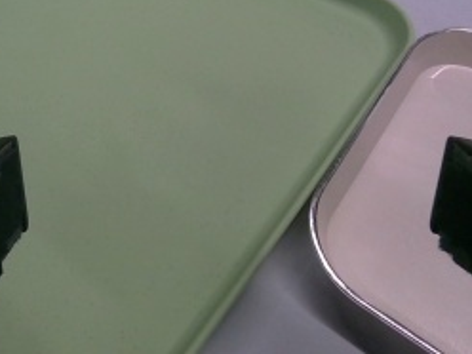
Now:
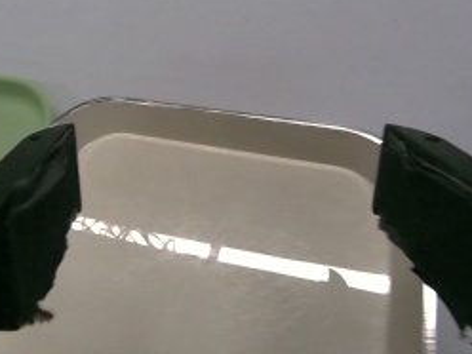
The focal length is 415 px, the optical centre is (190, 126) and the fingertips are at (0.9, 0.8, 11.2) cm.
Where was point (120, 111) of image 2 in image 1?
out of view
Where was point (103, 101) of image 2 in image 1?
[460, 31]
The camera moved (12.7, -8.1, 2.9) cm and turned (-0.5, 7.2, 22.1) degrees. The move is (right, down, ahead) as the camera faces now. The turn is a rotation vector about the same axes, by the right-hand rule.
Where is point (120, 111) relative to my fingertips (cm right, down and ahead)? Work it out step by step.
Same point in image 1: out of view, so can't triangulate
Depth ≈ 18.3 cm
Right of the camera = (x - centre x) * depth / focal length = (120 - 190) * 18.3 / 415 = -3.1 cm
Down from the camera = (y - centre y) * depth / focal length = (111 - 126) * 18.3 / 415 = -0.7 cm
Offset = (right, down, depth) - fingertips = (-3.1, -0.7, 18.3) - (0.9, 0.8, 11.2) = (-4.0, -1.5, 7.1) cm
If I closed now, would that point be between the fingertips? no
